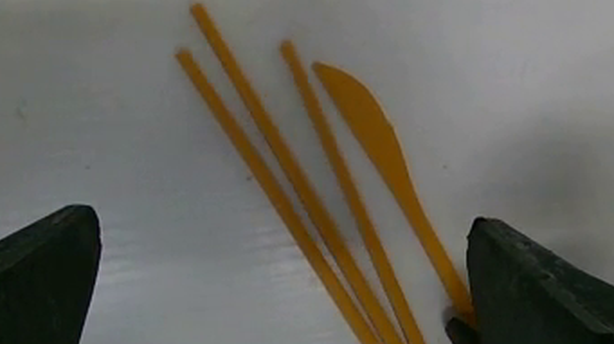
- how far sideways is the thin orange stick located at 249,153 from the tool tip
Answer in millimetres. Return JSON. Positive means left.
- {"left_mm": 15}
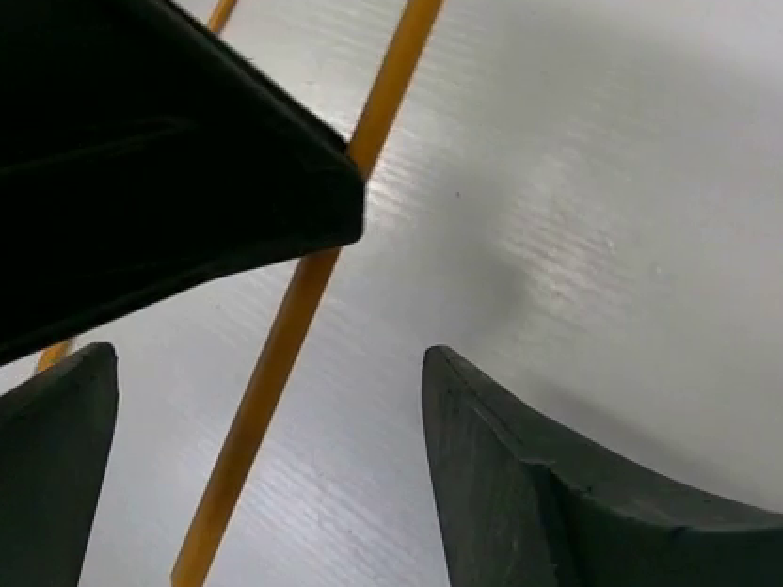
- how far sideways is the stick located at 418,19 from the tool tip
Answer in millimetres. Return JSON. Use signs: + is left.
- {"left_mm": -25}
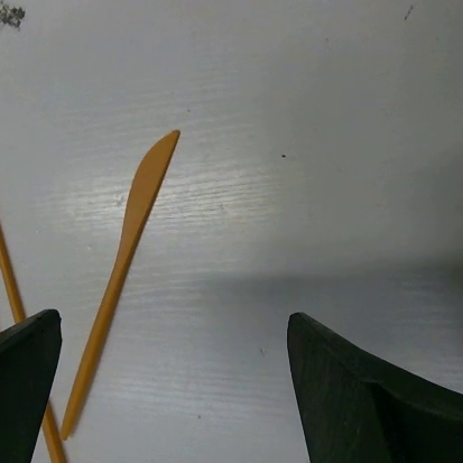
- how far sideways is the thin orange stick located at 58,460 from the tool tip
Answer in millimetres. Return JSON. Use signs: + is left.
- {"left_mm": 74}
